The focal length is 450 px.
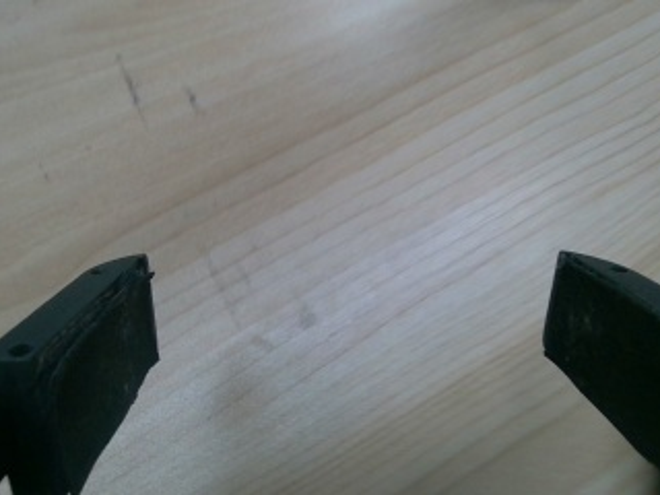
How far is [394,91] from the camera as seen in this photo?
7.03 inches

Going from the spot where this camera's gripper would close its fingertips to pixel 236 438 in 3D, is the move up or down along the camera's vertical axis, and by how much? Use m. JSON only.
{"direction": "down", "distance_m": 0.049}

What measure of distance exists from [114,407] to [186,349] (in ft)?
0.206

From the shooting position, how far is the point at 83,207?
15.9cm

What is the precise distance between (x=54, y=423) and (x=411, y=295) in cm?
10.9

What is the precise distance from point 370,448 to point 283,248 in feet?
0.224

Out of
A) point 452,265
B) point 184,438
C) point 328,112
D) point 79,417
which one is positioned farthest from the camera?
point 328,112

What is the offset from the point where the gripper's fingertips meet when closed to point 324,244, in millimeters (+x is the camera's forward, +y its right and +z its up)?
(40, -5, 9)

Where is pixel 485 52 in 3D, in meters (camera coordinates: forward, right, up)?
(0.186, 0.063, 0.080)

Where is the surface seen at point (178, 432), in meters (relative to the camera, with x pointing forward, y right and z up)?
(0.131, -0.046, -0.055)

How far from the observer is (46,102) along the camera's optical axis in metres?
0.176

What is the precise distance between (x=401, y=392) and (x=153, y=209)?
0.346 ft

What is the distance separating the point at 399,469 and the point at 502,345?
0.049 meters

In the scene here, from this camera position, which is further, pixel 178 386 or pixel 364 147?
pixel 364 147

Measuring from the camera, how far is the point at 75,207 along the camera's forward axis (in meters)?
0.159

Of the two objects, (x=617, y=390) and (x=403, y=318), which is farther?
(x=403, y=318)

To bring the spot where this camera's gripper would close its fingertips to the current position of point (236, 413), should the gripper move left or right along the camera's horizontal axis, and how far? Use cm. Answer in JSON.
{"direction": "left", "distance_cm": 3.1}

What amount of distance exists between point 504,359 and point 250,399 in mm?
78

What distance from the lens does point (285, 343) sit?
0.141 m

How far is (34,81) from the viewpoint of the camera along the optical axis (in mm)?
181

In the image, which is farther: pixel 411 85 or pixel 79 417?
pixel 411 85

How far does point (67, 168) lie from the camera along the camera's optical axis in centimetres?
16.5

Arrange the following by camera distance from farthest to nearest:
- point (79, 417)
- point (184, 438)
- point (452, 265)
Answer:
1. point (452, 265)
2. point (184, 438)
3. point (79, 417)

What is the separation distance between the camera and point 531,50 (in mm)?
186

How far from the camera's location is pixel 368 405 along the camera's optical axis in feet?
0.442

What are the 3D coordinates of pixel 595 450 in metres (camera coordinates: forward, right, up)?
(0.131, 0.075, -0.058)

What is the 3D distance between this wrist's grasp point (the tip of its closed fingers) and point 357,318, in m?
0.035
